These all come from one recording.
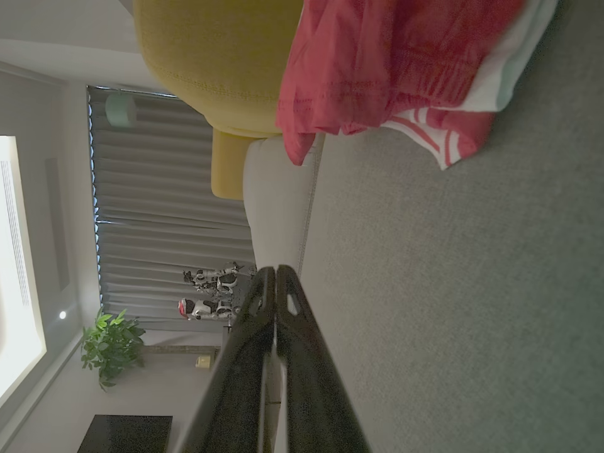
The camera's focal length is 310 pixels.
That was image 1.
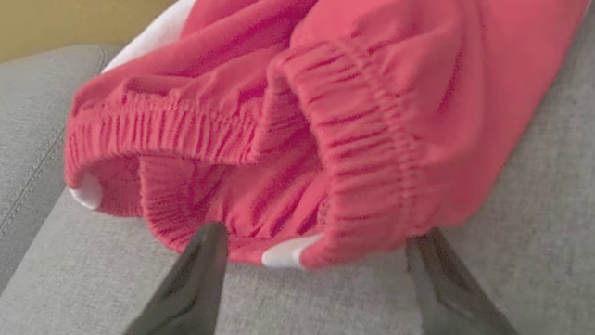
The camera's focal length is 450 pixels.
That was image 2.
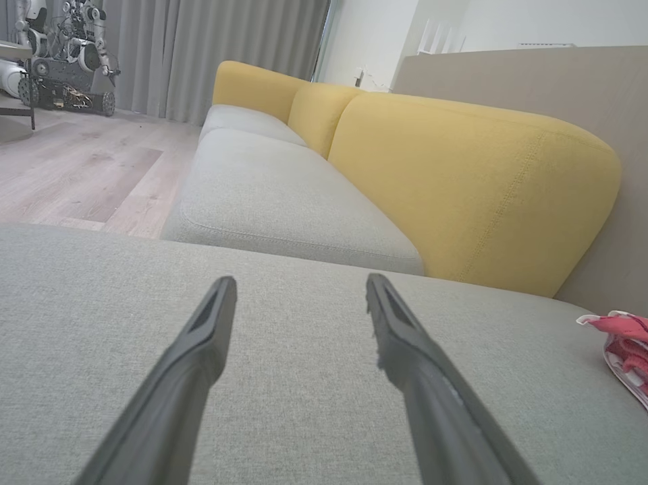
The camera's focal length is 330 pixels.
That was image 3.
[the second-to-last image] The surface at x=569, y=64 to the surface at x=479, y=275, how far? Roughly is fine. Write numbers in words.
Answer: seven centimetres
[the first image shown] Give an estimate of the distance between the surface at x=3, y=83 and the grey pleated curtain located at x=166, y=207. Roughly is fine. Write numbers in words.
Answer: one hundred eighty centimetres
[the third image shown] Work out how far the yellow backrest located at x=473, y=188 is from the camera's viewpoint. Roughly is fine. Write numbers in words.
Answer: seventy-two centimetres
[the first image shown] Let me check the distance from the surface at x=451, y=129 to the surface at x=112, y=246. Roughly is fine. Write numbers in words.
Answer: four hundred fifteen centimetres
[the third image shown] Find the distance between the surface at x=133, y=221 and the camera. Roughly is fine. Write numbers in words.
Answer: one hundred twenty-one centimetres
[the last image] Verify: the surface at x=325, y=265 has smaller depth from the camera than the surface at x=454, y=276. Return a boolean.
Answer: true
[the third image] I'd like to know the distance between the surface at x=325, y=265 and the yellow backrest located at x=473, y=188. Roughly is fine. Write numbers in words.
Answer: forty-one centimetres
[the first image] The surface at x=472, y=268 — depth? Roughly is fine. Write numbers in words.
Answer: fifteen centimetres
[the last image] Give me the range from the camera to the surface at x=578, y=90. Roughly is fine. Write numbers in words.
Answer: eighty-nine centimetres
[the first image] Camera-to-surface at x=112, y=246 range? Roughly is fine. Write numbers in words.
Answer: three hundred fifty-five centimetres
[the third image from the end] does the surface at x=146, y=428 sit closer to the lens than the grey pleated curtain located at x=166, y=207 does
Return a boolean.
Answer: true
